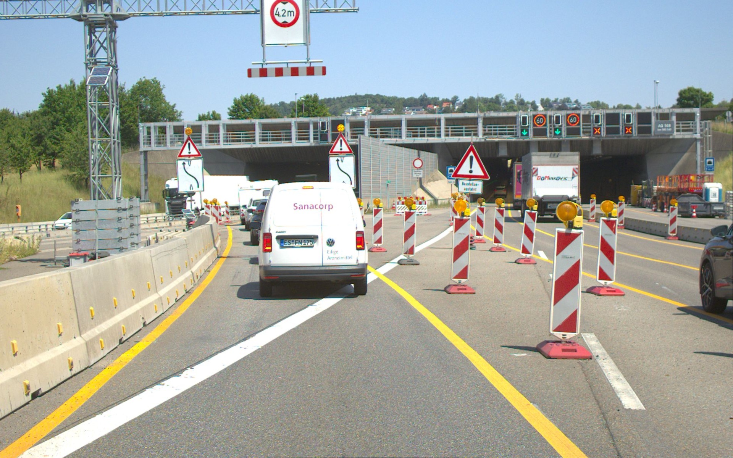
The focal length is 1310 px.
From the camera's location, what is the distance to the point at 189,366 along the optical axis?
40.1ft

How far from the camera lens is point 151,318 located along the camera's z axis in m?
15.8

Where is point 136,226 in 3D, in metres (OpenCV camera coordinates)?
(-5.52, 0.06, 31.71)

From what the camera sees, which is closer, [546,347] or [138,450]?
[138,450]

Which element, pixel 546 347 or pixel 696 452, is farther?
pixel 546 347

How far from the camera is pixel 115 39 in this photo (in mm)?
33188

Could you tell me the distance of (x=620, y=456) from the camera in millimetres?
8002

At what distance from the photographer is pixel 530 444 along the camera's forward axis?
8.41 metres

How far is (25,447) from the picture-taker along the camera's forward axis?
26.7 feet

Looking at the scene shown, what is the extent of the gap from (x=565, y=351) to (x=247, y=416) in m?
4.47

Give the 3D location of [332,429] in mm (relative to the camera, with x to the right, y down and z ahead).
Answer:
(-211, 1376, 8828)

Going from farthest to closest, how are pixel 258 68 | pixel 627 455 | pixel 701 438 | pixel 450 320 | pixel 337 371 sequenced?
pixel 258 68, pixel 450 320, pixel 337 371, pixel 701 438, pixel 627 455

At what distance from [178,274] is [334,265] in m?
2.38

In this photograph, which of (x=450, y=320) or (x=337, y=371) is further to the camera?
(x=450, y=320)

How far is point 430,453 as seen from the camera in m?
8.06

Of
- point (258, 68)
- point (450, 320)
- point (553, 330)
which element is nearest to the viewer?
point (553, 330)

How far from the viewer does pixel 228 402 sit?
1004 cm

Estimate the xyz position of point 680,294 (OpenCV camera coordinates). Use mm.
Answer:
(5255, 1150, 21757)

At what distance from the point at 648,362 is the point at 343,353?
3016 mm

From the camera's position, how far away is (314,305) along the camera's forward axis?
1912cm

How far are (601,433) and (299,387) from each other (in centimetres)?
304

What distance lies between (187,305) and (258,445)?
1133cm

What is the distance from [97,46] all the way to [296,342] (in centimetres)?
1988
